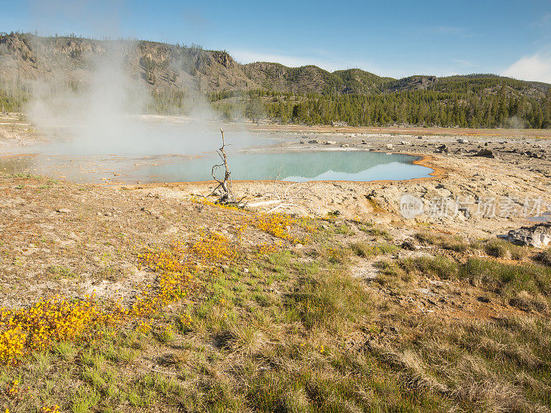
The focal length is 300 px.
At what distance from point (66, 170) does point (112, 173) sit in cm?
390

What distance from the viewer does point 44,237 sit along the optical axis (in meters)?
7.58

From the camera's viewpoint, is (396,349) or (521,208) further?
(521,208)

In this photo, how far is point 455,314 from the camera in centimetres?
637

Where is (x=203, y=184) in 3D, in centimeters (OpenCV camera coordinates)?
(-458, -137, 1852)

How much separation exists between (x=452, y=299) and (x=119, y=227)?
939cm

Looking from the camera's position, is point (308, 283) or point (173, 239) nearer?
point (308, 283)

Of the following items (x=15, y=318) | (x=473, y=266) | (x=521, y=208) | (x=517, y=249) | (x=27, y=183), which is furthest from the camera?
(x=521, y=208)

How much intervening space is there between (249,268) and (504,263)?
23.9ft

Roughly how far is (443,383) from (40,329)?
19.6 feet

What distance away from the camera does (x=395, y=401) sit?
12.7ft

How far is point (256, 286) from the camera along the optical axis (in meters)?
6.87

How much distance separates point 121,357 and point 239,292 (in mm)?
2662

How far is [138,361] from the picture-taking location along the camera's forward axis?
4.36m

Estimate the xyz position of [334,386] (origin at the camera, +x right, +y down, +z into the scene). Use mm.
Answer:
(795, 2450, 4081)

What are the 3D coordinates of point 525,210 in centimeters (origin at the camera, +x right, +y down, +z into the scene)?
(1326, 21, 1640)

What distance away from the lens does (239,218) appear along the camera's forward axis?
11834 mm

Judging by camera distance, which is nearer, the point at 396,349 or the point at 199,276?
the point at 396,349

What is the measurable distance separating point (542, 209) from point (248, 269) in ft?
57.6

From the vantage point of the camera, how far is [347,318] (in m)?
5.88

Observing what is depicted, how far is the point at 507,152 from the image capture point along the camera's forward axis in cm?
3647

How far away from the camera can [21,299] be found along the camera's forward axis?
5234 millimetres

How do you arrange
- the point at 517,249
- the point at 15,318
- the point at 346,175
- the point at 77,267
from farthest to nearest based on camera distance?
the point at 346,175, the point at 517,249, the point at 77,267, the point at 15,318
